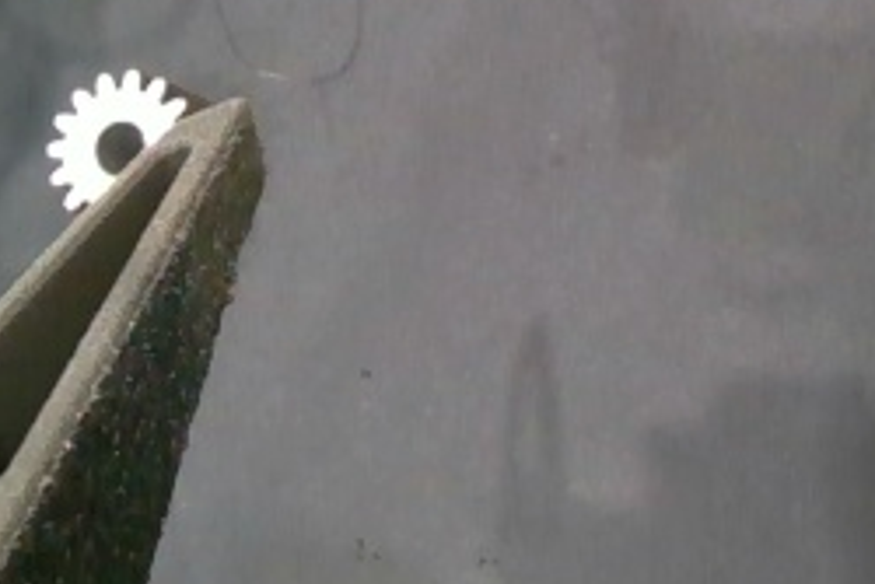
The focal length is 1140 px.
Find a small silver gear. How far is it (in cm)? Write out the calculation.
Pixel: (124, 113)
Edges: (51, 181), (155, 77)
Span in the image = sqrt((155 - 51)^2 + (181 - 77)^2) = 147 px
True span: about 3.9 cm
Depth = focal length * true span / span in the image = 1140 * 3.9 / 147 = 30.2 cm
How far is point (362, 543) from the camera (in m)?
0.30
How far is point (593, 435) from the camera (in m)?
0.30
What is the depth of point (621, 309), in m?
0.30
